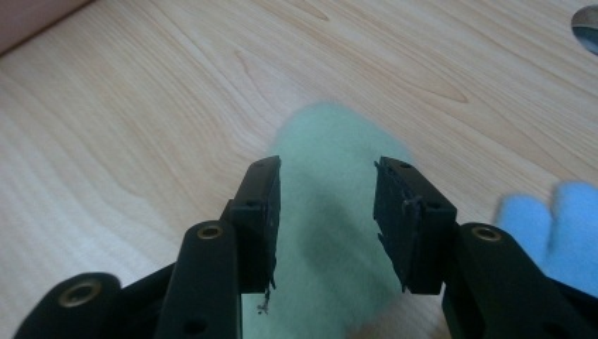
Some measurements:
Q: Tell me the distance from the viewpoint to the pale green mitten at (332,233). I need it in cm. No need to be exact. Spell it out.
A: Eleven centimetres
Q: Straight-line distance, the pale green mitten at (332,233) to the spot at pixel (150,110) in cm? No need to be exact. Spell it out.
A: Thirteen centimetres
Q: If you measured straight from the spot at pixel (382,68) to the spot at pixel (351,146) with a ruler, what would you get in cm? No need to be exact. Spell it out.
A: Eight centimetres
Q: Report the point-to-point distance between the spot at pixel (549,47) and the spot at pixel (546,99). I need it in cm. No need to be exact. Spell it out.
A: Four centimetres
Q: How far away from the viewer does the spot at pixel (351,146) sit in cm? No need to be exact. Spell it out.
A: Twelve centimetres
